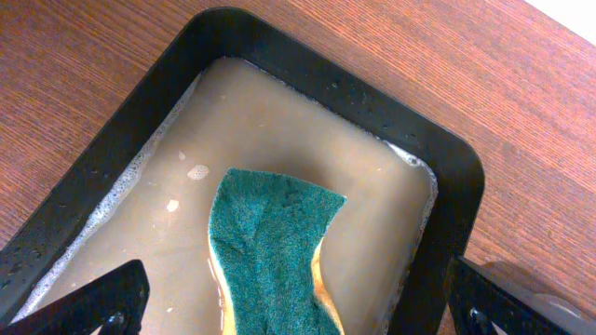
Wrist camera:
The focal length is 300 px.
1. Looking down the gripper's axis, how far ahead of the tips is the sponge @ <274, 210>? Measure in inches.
roughly 2 in
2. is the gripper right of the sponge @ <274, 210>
yes
